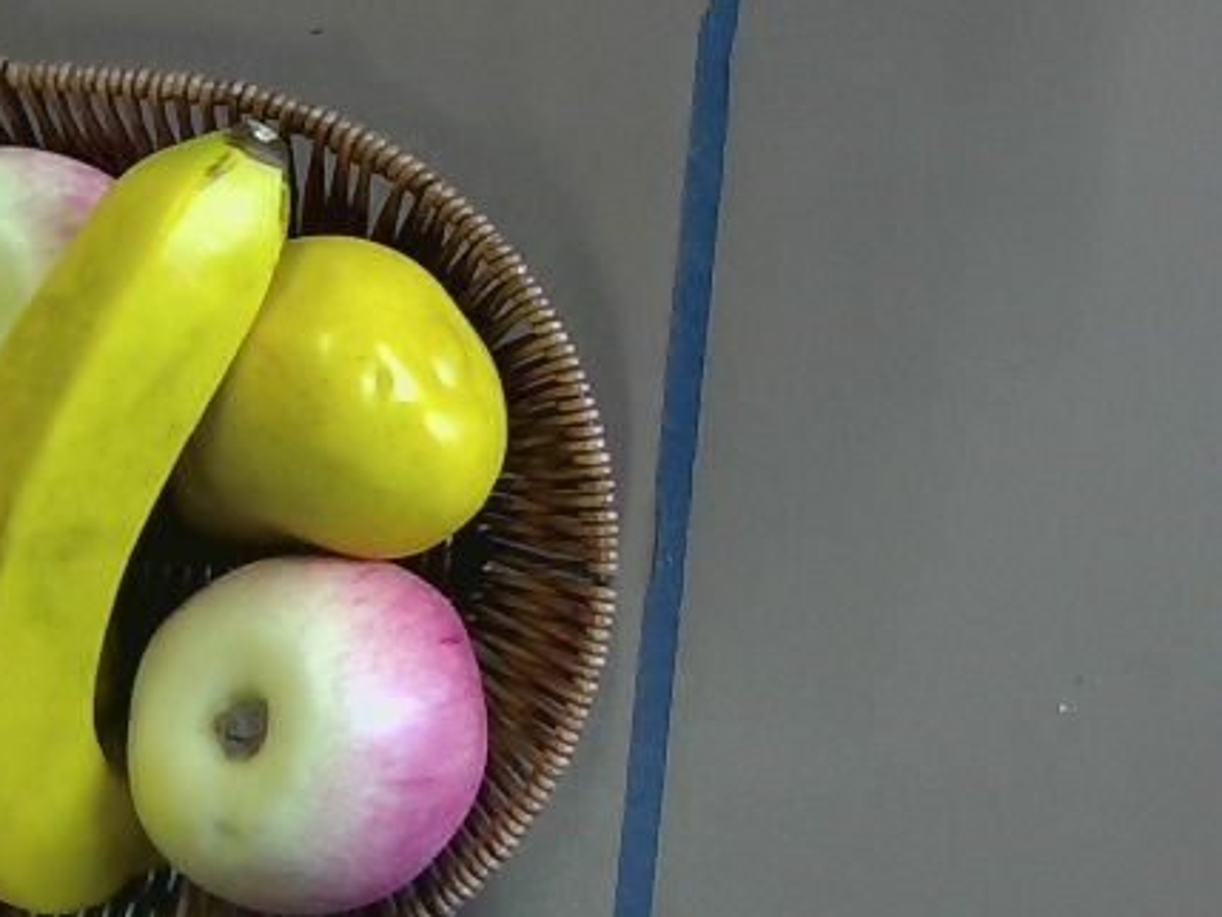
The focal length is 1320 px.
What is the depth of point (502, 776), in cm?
33.0
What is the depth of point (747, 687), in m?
0.36
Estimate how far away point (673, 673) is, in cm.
36.5
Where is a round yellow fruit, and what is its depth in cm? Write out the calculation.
Pixel: (346, 394)
Endpoints: (303, 543), (433, 277)
Size in pixels = √((433 - 303)² + (543 - 277)²) = 296 px
Physical size ≈ 6.8 cm
Depth = focal length × physical size / size in pixels = 1320 × 6.8 / 296 = 30.3 cm
